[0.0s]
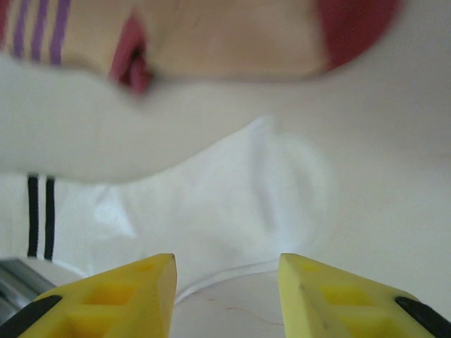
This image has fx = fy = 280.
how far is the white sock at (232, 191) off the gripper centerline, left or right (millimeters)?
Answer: Right 4 millimeters.
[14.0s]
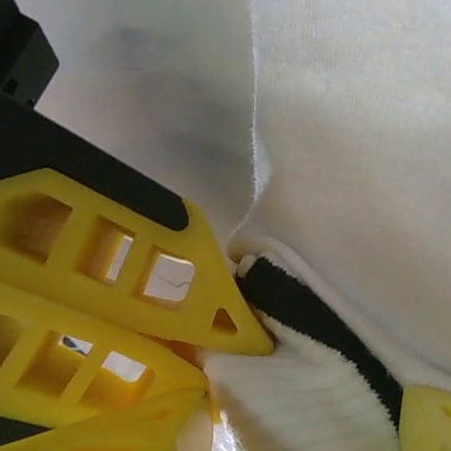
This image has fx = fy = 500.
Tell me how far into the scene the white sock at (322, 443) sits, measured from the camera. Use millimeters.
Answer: 88 millimeters.
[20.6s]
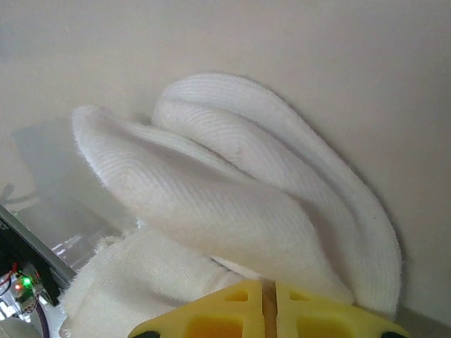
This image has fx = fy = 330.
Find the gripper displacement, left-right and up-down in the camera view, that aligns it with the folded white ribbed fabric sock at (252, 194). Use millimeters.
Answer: Left 4 millimeters and up 38 millimeters.
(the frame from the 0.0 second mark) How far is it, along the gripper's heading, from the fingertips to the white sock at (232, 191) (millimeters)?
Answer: 89 millimeters.
